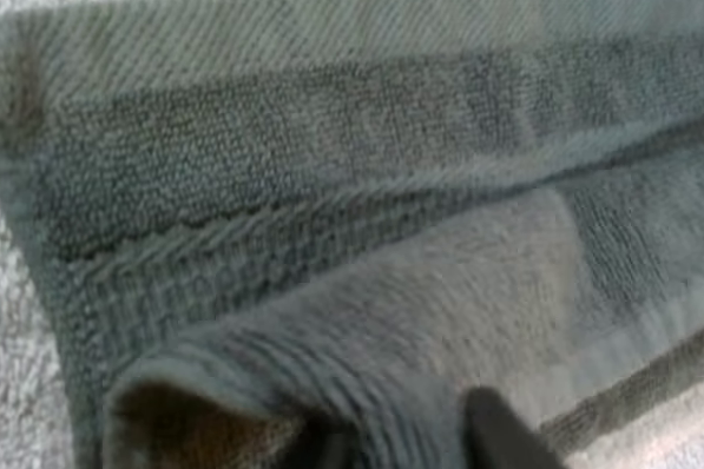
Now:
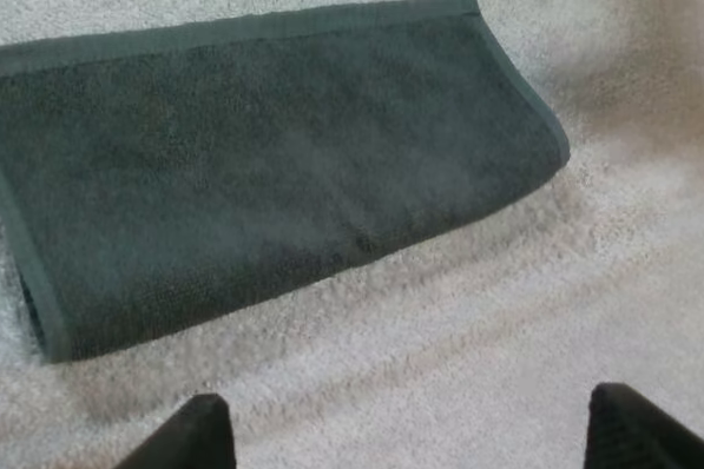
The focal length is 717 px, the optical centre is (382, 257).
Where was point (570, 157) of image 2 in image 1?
out of view
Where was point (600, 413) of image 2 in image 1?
on the gripper
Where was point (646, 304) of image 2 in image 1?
out of view
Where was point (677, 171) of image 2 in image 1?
out of view
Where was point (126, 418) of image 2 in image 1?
out of view
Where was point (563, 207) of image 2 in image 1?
out of view
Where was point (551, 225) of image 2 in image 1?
out of view
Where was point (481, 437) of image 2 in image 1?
out of view
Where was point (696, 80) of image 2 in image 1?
out of view
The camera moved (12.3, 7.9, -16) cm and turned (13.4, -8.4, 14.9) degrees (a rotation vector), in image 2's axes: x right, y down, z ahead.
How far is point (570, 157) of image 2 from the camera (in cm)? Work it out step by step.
In image 1: out of view, so can't triangulate
Estimated depth ≈ 45.5 cm
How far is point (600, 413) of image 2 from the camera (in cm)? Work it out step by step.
In image 1: it moves with the camera, so can't triangulate
Estimated depth ≈ 9.7 cm
